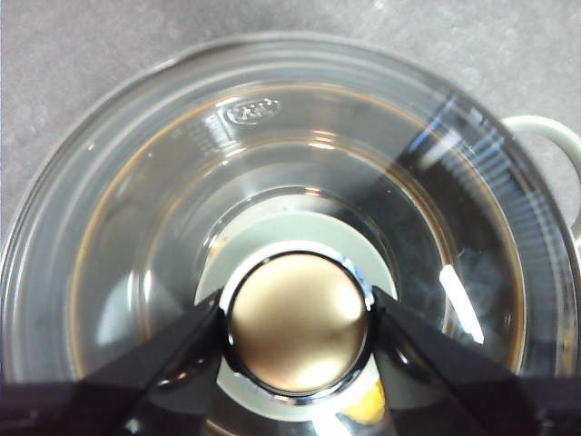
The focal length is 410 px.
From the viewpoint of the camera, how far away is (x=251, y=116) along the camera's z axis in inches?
7.51

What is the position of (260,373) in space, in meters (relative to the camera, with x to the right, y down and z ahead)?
(-0.010, 0.040, 0.107)

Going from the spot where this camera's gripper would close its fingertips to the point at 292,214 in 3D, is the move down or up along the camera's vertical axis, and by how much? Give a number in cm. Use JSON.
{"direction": "up", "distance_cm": 2.8}

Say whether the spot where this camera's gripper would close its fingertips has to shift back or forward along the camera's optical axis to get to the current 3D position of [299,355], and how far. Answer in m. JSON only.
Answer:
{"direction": "back", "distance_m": 0.025}

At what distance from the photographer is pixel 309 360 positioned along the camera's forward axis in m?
0.11

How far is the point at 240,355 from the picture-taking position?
4.25 inches

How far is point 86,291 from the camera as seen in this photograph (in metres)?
0.18

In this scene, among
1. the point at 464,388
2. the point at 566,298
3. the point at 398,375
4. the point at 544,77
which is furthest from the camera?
the point at 544,77

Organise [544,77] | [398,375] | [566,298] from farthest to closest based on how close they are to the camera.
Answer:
[544,77] > [566,298] > [398,375]

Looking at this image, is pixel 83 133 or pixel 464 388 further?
pixel 83 133

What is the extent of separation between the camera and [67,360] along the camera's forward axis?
17.8 cm

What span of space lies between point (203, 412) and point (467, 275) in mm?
145

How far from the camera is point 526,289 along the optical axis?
0.603 feet

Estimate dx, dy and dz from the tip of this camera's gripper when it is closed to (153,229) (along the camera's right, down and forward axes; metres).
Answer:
(-0.068, -0.022, 0.063)

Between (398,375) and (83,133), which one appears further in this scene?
(83,133)

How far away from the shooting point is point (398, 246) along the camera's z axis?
215mm

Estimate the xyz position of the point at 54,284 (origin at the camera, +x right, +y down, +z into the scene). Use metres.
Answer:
(-0.105, 0.029, 0.179)

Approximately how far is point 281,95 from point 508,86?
9.36 inches

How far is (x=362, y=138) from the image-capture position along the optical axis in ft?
0.65

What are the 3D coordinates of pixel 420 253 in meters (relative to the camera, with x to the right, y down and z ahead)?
(0.063, 0.018, 0.212)

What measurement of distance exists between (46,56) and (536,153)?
40.8cm

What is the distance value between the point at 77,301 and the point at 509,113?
0.33 meters

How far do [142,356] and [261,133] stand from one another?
0.13m

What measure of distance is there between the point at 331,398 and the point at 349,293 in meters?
0.03

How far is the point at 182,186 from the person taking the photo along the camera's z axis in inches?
7.75

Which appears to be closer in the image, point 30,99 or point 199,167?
point 199,167

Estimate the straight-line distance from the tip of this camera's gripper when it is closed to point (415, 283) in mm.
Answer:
101
